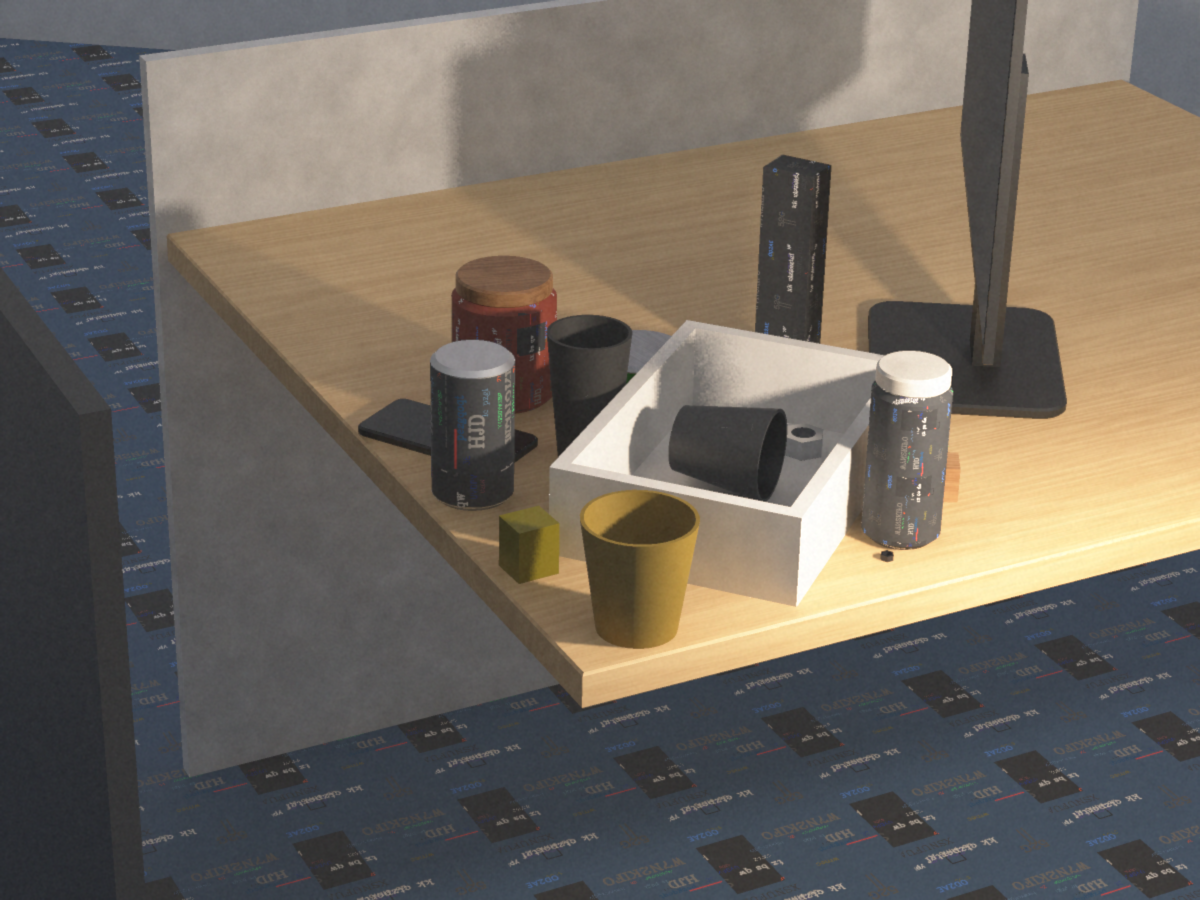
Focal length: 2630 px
Depth to the monitor near x=987, y=176, please. (Unit: meters)
The monitor near x=987, y=176 appears at a camera distance of 2.12m.
How far from the camera would you say the jar near x=509, y=317 is, in meters?
In camera coordinates, the jar near x=509, y=317 has a depth of 2.19m.
Estimate, in the real 3D scene, the distance from the cup near x=730, y=447 to the jar near x=509, y=317. (Unit: meters)
Measured in 3D, the distance from the cup near x=730, y=447 to the jar near x=509, y=317 is 0.24m.
